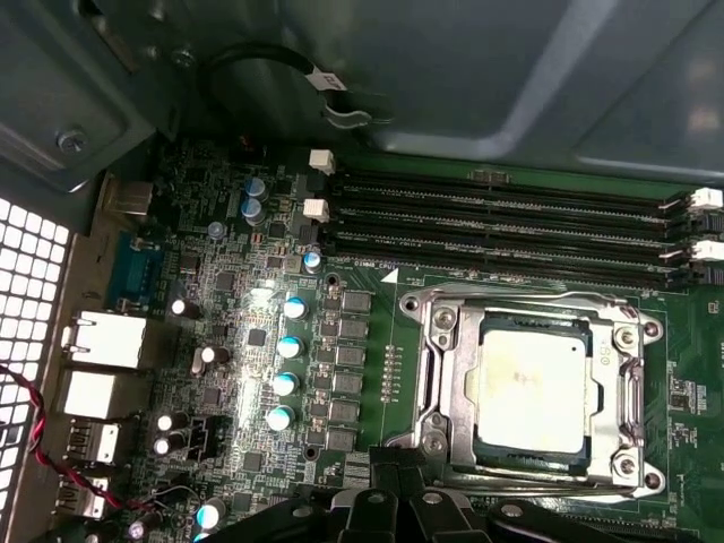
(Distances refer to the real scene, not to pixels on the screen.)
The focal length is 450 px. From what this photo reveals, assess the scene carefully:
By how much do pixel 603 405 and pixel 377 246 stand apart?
4.06 inches

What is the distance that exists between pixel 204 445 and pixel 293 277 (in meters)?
0.070

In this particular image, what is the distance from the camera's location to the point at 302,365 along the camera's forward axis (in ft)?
0.570

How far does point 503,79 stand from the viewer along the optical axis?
0.469 feet

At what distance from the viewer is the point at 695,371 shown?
0.561 feet

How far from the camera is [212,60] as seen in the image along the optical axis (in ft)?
0.444

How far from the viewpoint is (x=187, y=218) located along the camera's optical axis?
0.185 meters

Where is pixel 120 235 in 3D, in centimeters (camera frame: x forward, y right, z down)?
(17.1, -9.3, -1.6)

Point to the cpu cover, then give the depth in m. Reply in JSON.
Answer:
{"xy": [447, 327], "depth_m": 0.170}

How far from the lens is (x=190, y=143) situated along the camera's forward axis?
0.192m

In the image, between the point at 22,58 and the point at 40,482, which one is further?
the point at 40,482

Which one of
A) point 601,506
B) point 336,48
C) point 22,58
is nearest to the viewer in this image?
point 22,58

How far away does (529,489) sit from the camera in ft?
0.527

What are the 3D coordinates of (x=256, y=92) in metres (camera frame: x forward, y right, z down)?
(0.157, -0.037, -0.066)

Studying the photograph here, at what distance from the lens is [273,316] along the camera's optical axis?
0.581 ft

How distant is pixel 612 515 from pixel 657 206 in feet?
0.395

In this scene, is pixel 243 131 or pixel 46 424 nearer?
pixel 46 424
